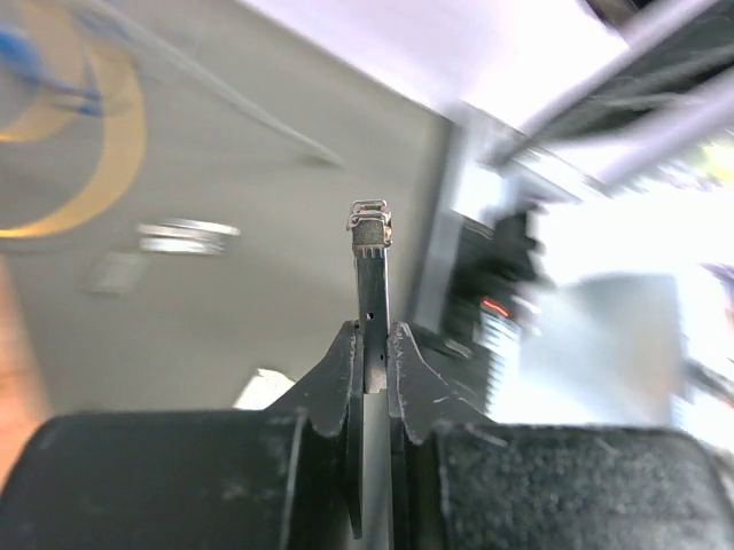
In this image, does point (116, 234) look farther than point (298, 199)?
No

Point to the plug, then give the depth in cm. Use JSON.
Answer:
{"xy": [368, 259], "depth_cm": 12.1}

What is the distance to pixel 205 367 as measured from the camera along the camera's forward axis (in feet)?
1.385

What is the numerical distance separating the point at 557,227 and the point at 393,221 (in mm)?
211

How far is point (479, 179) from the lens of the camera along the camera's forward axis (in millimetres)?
673

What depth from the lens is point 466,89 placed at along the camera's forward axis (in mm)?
694

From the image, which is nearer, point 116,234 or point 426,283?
point 116,234

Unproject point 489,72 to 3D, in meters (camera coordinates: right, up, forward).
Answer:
(0.172, 0.301, 0.659)

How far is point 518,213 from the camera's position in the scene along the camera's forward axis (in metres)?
0.468

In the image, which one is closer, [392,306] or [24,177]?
[24,177]

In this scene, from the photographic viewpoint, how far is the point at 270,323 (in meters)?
0.463

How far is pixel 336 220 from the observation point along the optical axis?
0.540 metres

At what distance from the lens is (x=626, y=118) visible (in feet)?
0.547

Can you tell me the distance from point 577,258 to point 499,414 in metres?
0.228

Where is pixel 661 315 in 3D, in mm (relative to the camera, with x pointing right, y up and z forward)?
(498, -69, 767)

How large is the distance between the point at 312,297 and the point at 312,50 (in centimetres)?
35.7

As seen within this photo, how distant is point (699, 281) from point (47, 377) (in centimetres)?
101.1

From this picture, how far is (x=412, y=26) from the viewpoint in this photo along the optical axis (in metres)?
0.619
